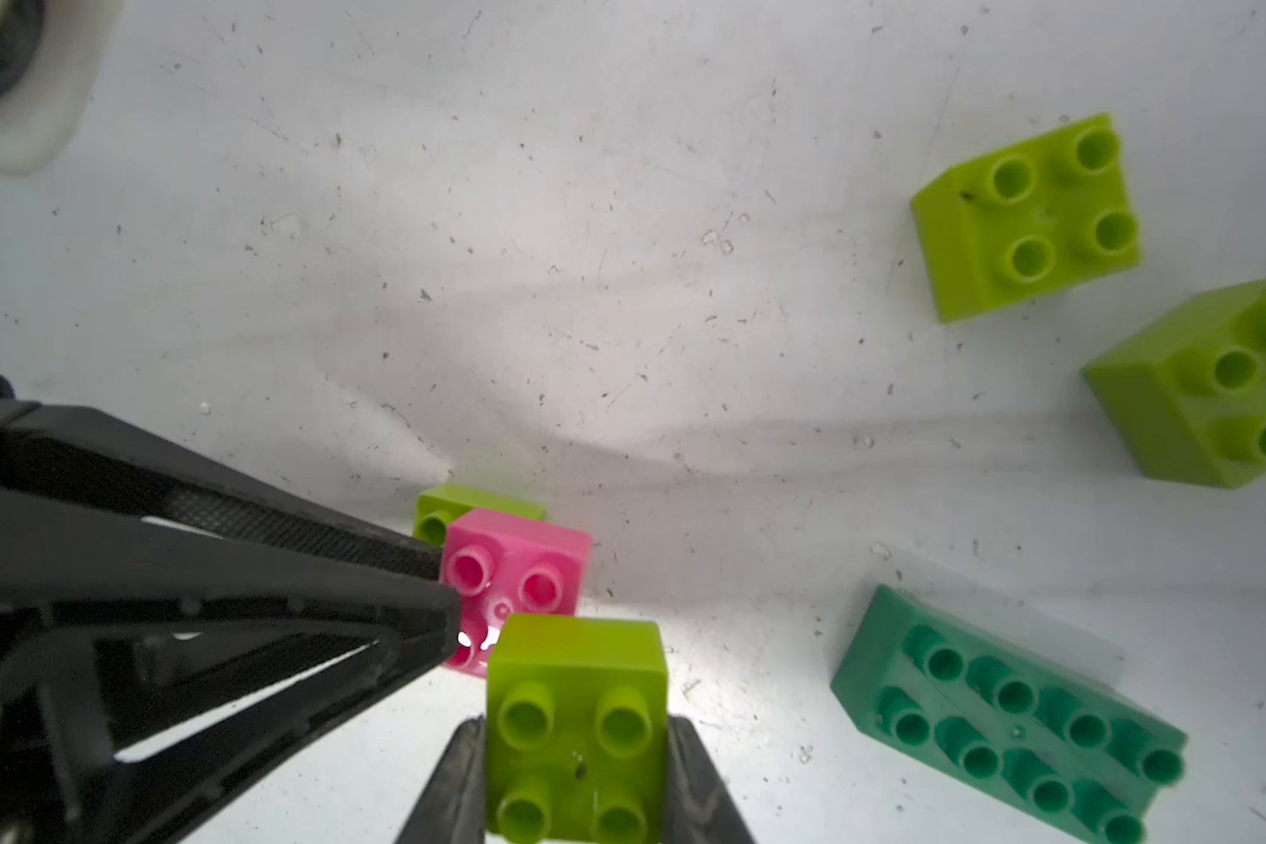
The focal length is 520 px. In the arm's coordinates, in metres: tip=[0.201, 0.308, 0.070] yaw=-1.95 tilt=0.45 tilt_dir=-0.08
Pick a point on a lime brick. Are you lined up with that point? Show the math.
Lime brick: at (578, 675)
Where the gripper would land: (584, 747)
Gap right in the image ~ -0.001 m
Gap up in the image ~ 0.015 m
Image right, in the arm's axes = (cos(yaw), sin(yaw)) = (cos(-1.95), sin(-1.95)) = (-0.370, -0.929)
Image up, in the arm's axes = (-sin(yaw), cos(yaw)) = (0.929, -0.370)
Move = gap right * image right + gap up * image up = -0.001 * (-0.370, -0.929) + 0.015 * (0.929, -0.370) = (0.014, -0.005) m
Goal = tip + move = (0.201, 0.308) + (0.014, -0.005) = (0.215, 0.303) m
Length of the move = sqrt(0.014**2 + (-0.005)**2) = 0.015 m
Lined up (within 0.02 m)? 0.015 < 0.02, so yes
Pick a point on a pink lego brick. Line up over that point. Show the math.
Pink lego brick: at (512, 559)
Where the gripper would land: (584, 747)
Gap right in the image ~ -0.019 m
Gap up in the image ~ 0.028 m
Image right, in the arm's axes = (cos(yaw), sin(yaw)) = (cos(-1.95), sin(-1.95)) = (-0.370, -0.929)
Image up, in the arm's axes = (-sin(yaw), cos(yaw)) = (0.929, -0.370)
Move = gap right * image right + gap up * image up = -0.019 * (-0.370, -0.929) + 0.028 * (0.929, -0.370) = (0.033, 0.007) m
Goal = tip + move = (0.201, 0.308) + (0.033, 0.007) = (0.234, 0.315) m
Length of the move = sqrt(0.033**2 + 0.007**2) = 0.034 m
Lined up before the move (within 0.02 m)? 0.034 >= 0.02, so no
